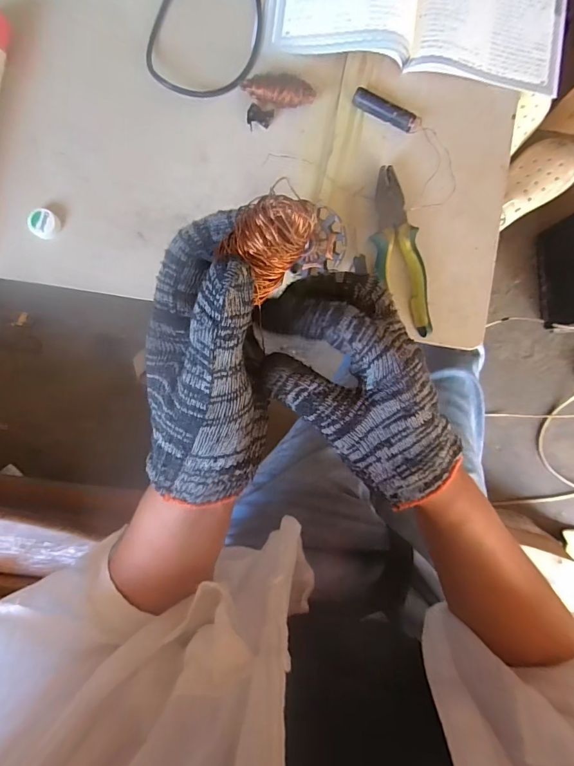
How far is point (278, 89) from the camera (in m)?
0.45
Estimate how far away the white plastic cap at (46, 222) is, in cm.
46.3
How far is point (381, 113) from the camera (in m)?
0.46
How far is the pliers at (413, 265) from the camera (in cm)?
46.4
